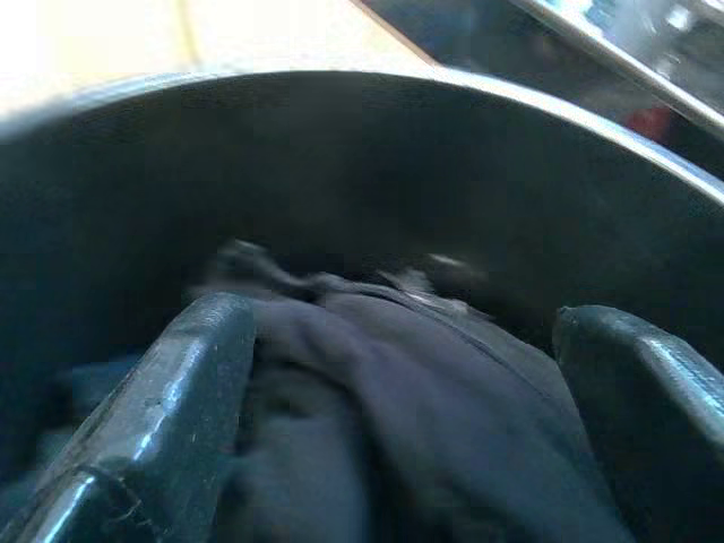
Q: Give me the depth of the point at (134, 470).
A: I'd estimate 2.2 inches.
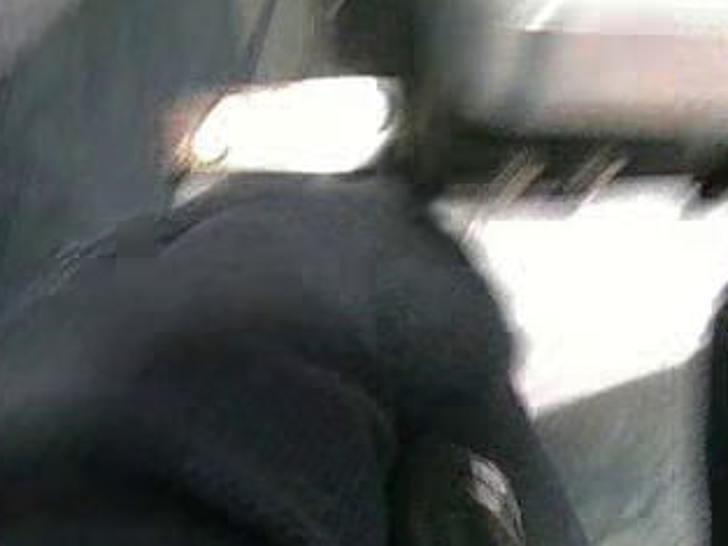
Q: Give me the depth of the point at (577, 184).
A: I'd estimate 4.6 inches.
